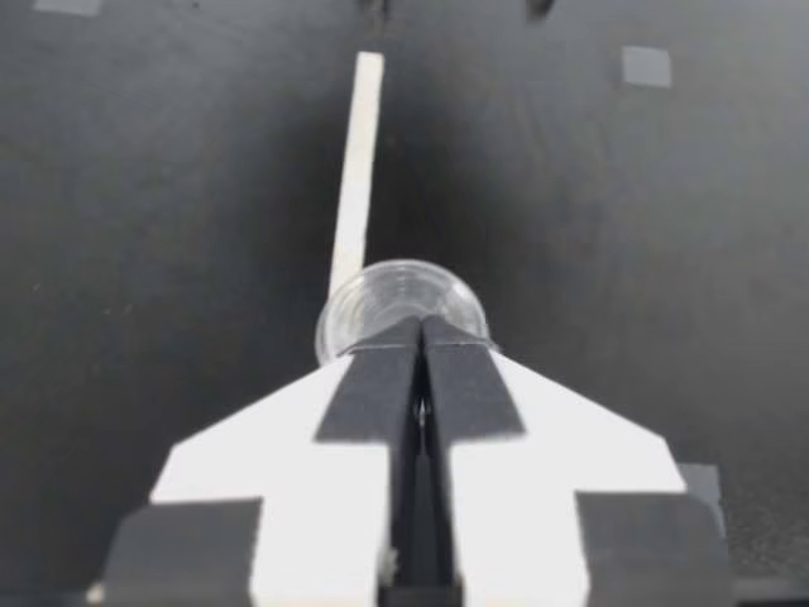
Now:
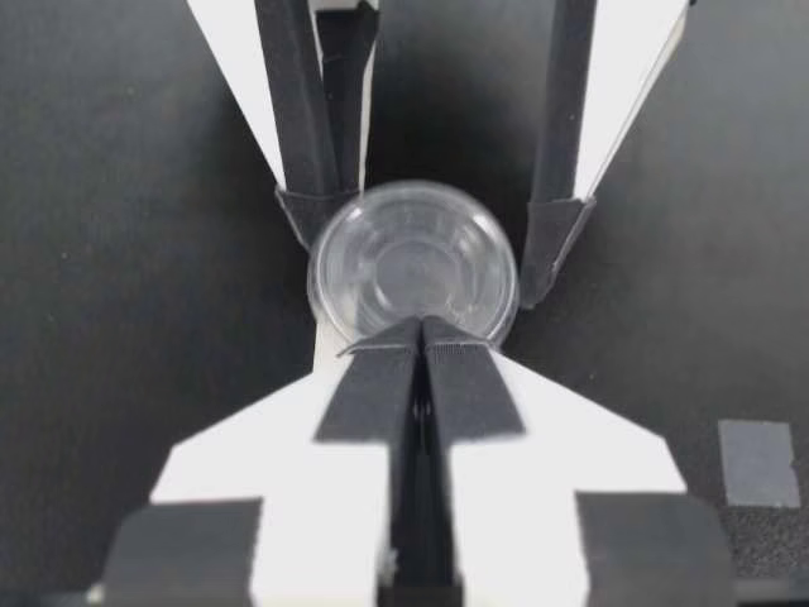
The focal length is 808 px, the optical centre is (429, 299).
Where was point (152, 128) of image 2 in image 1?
[183, 204]
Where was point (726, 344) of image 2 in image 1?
[665, 397]
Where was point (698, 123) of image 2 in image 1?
[645, 210]
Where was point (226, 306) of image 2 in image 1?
[244, 357]
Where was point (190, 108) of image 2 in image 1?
[216, 188]
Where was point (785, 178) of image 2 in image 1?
[718, 258]
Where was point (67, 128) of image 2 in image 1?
[111, 202]
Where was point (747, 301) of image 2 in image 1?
[684, 361]
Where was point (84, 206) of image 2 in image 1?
[124, 269]
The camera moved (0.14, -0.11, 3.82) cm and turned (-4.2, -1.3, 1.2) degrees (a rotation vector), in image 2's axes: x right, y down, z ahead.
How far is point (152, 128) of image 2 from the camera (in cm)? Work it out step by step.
Same point in image 1: (183, 204)
Lens distortion: small
Without the rotation = (183, 204) rotated by (4.2, 1.3, -1.2) degrees = (198, 149)
Shift in x = 198 - 152 = 46 px
Pixels from centre = 198 - 429 = -231 px
Depth = (focal length · move right - pixels from centre · move ahead) / shift = (808 · 0.14 - (-231) · 3.82) / 46 = (113.12 - (-882.42)) / 46 = 995.54 / 46 = 21.6 cm
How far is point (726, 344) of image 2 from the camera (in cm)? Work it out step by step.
Same point in image 1: (665, 397)
Lens distortion: small
Without the rotation = (665, 397) rotated by (4.2, 1.3, -1.2) degrees = (685, 333)
Shift in x = 685 - 726 = -41 px
Pixels from centre = 685 - 429 = 256 px
Depth = (focal length · move right - pixels from centre · move ahead) / shift = (808 · 0.14 - 256 · 3.82) / (-41) = (113.12 - 977.92) / (-41) = -864.8 / (-41) = 21.1 cm
